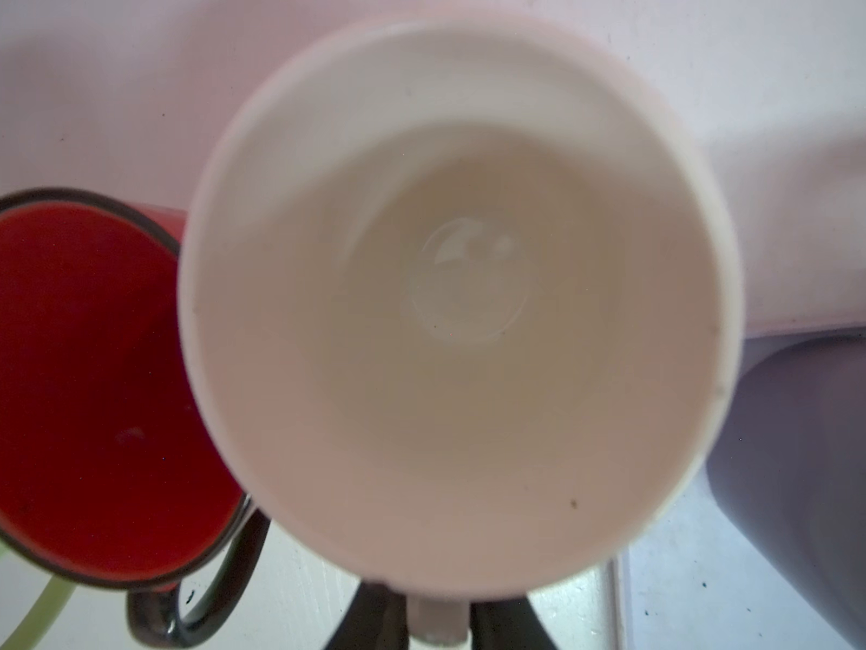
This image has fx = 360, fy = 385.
(1) Suppose the image is rotated 180 degrees. Which of the black handle located at (158, 626) or the red mug located at (72, 443) would end up nearer the top edge?
Solution: the black handle
(2) Going from the bottom of the image toward the top, which do you get to later: the red mug located at (72, 443) or the black handle located at (158, 626)?
Solution: the red mug
(3) Which side of the image centre has room free of the red mug located at (72, 443), left or right?
Solution: right
